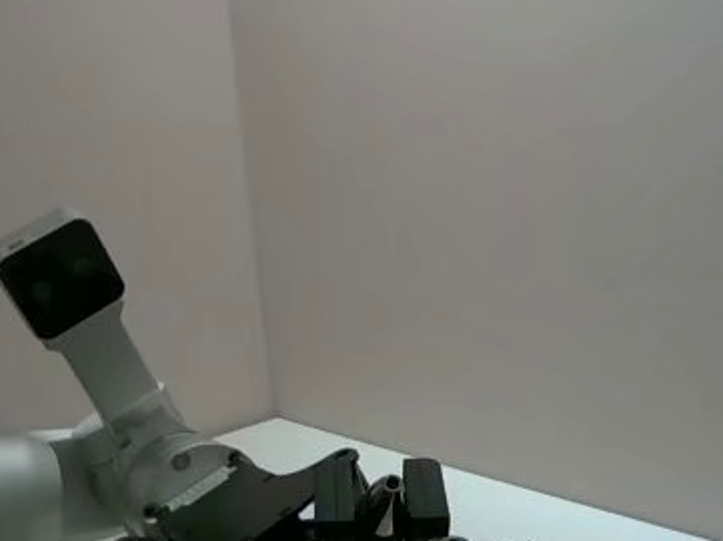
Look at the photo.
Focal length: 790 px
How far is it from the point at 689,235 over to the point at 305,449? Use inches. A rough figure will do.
Approximately 20 inches.
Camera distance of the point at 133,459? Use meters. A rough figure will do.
0.38 meters or so.
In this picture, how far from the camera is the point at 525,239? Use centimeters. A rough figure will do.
The camera is 69 centimeters from the point at 525,239.
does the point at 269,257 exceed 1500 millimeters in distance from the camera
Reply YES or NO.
NO
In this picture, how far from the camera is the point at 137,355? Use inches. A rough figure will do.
Somewhere near 14 inches.
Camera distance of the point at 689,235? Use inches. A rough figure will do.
Roughly 23 inches.
